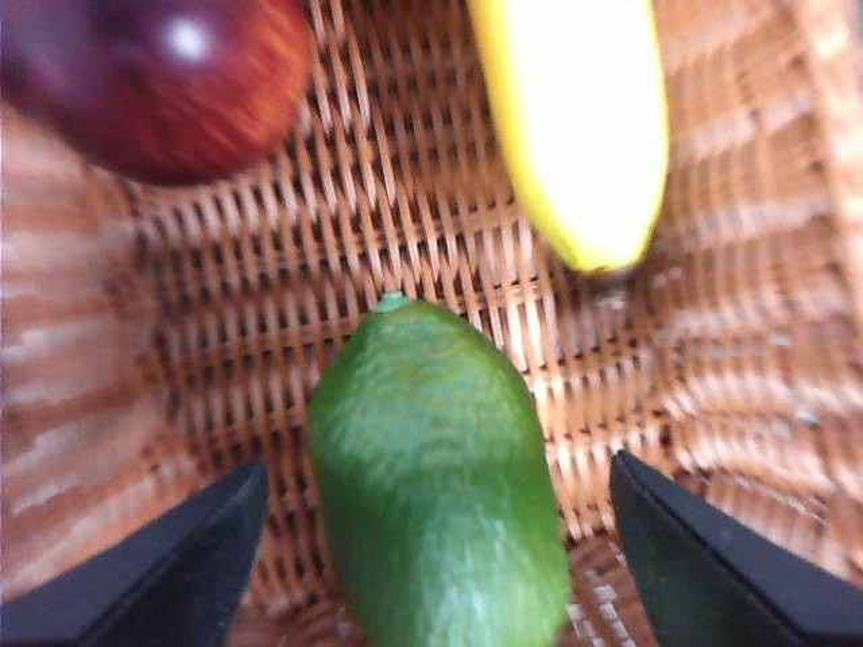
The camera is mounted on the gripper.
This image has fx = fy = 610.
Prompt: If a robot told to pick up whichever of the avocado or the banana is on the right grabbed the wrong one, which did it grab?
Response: the avocado

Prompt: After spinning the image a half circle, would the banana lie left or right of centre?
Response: left

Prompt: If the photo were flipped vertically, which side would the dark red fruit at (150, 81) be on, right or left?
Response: left

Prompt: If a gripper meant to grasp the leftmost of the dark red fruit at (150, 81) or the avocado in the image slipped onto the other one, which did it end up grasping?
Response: the avocado

